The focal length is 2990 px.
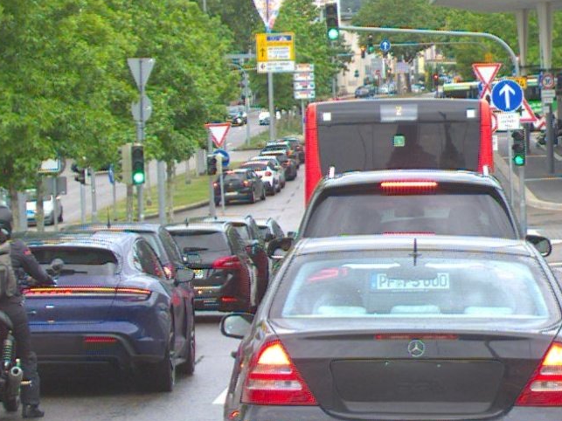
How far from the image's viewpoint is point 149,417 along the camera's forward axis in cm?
2210

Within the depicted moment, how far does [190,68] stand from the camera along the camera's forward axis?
238ft

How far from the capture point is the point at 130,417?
22161mm

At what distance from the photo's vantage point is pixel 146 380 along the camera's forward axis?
88.6 ft

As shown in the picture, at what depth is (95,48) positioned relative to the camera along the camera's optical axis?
5287cm

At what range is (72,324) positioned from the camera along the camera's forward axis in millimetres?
24849

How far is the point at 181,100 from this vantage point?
2833 inches

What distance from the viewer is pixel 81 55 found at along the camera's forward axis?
53.1m

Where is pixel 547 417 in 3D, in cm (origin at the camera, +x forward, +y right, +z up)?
(1260, 113, -87)

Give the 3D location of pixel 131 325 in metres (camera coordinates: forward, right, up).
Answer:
(24.98, -1.24, -0.95)

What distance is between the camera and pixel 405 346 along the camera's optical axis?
12607 mm

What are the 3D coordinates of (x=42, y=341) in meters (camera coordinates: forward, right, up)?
(22.33, -1.77, -0.96)

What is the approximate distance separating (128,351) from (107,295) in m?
0.50
